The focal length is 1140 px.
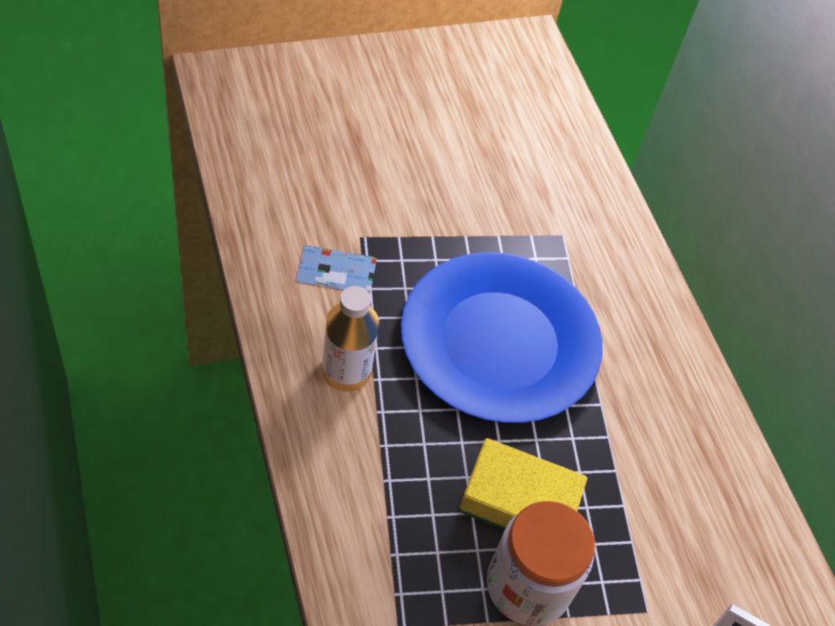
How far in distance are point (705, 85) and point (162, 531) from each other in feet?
3.75

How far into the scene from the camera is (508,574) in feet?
3.42

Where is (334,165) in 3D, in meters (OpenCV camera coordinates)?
(-0.103, -0.184, 1.411)

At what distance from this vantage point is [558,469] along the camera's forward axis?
116.0 centimetres

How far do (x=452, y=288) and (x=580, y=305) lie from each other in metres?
0.15

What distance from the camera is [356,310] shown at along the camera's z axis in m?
1.12

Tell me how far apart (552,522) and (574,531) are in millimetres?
21

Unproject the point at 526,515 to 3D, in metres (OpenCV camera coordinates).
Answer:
(0.100, 0.186, 1.045)

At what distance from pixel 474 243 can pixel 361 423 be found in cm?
28.6

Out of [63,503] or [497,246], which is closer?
[497,246]

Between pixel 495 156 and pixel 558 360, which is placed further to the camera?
pixel 495 156

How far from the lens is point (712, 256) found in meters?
1.80

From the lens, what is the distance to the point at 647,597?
1.13 meters

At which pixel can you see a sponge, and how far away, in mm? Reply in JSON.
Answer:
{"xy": [516, 484], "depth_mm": 1144}

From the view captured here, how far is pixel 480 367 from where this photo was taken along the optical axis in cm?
126.0

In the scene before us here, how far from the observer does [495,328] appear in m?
1.29

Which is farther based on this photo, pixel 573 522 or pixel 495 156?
pixel 495 156

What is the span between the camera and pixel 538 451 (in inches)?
47.76

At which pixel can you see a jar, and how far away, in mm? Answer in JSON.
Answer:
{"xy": [541, 562], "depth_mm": 1020}
